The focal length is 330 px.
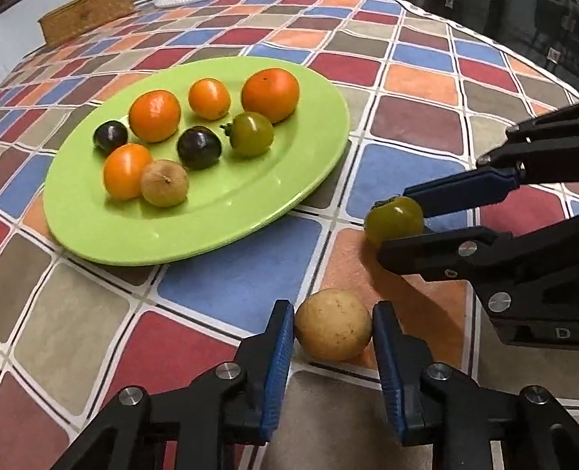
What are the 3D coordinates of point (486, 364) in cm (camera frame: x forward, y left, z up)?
(11.6, -8.3, -5.8)

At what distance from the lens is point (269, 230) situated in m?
0.17

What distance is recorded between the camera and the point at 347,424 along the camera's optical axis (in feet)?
0.36

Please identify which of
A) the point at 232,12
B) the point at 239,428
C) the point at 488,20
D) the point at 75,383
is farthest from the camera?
the point at 488,20

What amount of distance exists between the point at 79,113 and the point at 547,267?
395mm

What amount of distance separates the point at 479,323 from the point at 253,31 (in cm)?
42.4

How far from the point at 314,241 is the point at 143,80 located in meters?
0.23

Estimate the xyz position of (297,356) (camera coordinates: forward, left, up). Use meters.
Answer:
(0.130, -0.002, -0.050)

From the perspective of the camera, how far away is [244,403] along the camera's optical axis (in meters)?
0.08

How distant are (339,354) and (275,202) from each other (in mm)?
77

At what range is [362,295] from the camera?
0.14 m

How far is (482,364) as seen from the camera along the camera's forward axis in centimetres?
11.7

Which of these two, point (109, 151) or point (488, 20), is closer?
point (109, 151)

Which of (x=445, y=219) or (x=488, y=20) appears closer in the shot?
(x=445, y=219)

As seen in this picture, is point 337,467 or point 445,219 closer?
point 337,467

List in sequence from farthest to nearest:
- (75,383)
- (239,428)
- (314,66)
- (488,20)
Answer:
(488,20), (314,66), (75,383), (239,428)

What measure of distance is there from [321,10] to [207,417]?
0.56 meters

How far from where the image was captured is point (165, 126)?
20.8 cm

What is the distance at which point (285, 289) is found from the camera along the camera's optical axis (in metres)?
0.15

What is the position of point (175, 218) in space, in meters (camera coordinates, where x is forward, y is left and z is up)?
(0.165, 0.059, 0.008)

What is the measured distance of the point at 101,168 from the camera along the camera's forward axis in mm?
207

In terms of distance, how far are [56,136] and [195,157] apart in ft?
0.68

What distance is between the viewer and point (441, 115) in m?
0.23
